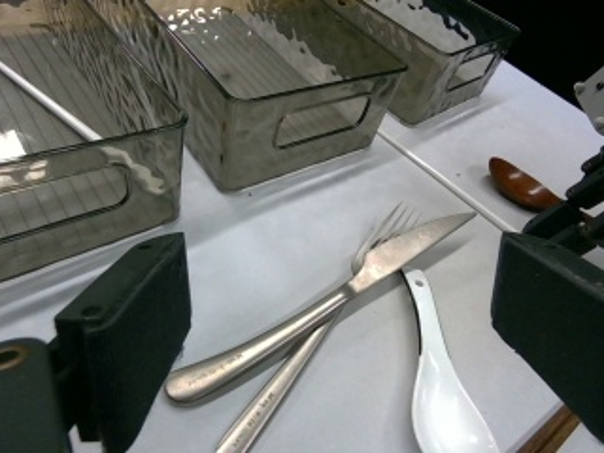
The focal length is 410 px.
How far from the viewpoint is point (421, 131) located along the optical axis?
394 mm

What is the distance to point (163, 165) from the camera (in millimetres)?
219

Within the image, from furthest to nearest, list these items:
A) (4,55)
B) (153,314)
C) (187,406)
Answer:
(4,55), (187,406), (153,314)

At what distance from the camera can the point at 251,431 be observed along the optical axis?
0.628 feet

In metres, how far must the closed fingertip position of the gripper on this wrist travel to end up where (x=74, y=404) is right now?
0.07

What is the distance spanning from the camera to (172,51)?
0.27 metres

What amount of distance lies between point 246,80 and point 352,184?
0.15 m

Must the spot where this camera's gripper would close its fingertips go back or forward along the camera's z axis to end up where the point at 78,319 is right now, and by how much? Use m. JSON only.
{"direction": "back", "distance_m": 0.050}

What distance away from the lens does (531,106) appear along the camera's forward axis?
1.578ft

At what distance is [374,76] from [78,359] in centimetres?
26.6

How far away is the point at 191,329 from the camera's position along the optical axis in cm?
21.9

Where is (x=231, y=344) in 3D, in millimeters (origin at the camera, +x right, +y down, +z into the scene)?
(-38, 63, 219)

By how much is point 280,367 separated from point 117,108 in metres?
0.21

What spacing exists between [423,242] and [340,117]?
4.63 inches

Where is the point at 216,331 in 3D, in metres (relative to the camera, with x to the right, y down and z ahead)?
(-0.046, 0.057, 0.222)

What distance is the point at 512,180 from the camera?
1.140 feet

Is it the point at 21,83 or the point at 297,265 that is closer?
the point at 297,265

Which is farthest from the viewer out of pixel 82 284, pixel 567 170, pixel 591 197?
pixel 567 170

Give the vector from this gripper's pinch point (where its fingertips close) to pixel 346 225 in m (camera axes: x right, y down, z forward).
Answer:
(0.020, -0.008, 0.180)

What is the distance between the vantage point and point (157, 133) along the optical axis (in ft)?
0.66

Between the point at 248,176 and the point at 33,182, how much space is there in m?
0.13

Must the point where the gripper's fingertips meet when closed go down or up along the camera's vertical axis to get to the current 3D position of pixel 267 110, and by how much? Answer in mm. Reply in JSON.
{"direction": "up", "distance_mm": 76}

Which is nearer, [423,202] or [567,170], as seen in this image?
[423,202]

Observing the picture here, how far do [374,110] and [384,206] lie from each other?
75mm

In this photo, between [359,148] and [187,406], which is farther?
[359,148]

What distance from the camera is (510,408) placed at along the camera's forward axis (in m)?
0.23

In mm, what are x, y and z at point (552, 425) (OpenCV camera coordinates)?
(141, 113, 227)
